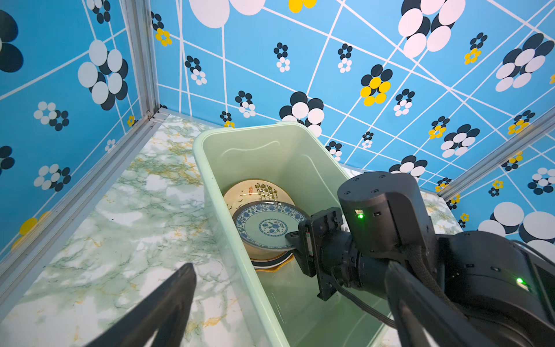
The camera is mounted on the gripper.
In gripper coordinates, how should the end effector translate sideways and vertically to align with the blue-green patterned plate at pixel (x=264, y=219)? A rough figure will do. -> left: 4 cm; down: 18 cm
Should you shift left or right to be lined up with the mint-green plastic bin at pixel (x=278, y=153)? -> left
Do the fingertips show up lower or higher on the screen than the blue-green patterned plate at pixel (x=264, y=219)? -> lower
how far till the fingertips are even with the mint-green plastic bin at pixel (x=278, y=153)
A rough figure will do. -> 37 cm
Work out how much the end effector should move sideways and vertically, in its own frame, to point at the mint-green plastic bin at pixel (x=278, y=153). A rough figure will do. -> left: 2 cm; down: 11 cm
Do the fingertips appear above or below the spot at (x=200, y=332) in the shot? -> above
